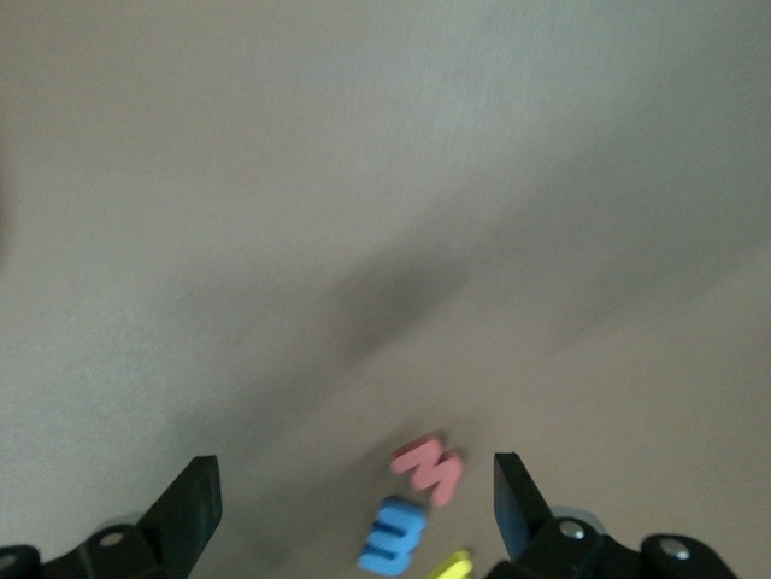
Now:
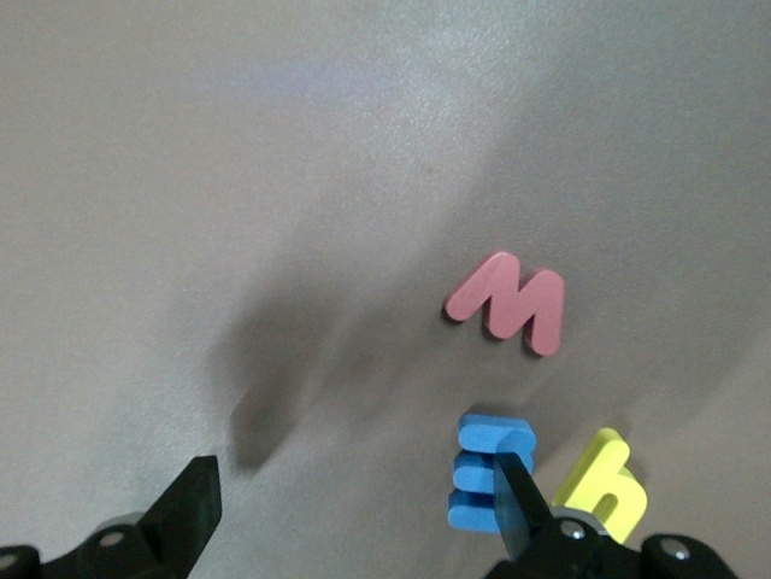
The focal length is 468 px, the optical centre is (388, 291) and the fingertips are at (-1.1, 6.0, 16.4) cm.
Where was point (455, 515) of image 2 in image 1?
[364, 560]
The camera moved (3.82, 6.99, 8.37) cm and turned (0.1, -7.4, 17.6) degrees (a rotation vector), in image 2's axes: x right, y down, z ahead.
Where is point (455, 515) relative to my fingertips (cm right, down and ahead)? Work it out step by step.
Match in image 1: (364, 560)
Lens distortion: small
Without the rotation = (364, 560) rotated by (-0.1, 7.4, -17.6) degrees = (508, 550)
Shift in x = 508 - 455 = 53 px
Pixels from centre = 508 - 388 = 120 px
Depth = (focal length × move right - pixels from centre × move ahead) / shift = (468 × 3.82 - 120 × 8.37) / 53 = (1787.76 - 1004.4) / 53 = 783.36 / 53 = 14.8 cm
Right of the camera = (x - centre x) × depth / focal length = (455 - 388) × 14.8 / 468 = 2.1 cm
Down from the camera = (y - centre y) × depth / focal length = (515 - 291) × 14.8 / 468 = 7.1 cm
Offset = (right, down, depth) - fingertips = (2.1, 7.1, 14.8) - (-1.1, 6.0, 16.4) = (3.2, 1.1, -1.6) cm
Between the fingers? maybe
